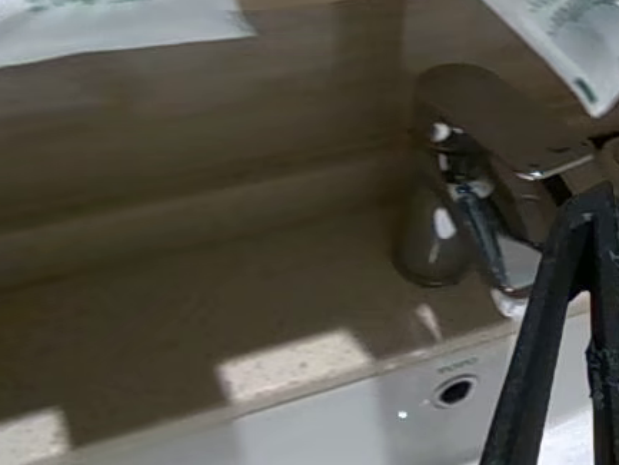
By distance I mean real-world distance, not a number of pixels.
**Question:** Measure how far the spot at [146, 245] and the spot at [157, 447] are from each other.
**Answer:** About 0.120 metres.

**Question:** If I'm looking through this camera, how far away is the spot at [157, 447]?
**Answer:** About 0.517 metres.

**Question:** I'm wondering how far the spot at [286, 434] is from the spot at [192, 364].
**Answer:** About 0.066 metres.

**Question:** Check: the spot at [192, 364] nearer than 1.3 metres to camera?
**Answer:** Yes.

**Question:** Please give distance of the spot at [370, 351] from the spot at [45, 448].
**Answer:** About 0.173 metres.

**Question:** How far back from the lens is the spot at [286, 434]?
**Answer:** About 0.549 metres.

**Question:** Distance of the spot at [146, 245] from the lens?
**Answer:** About 0.575 metres.

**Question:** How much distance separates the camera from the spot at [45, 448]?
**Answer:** About 0.512 metres.

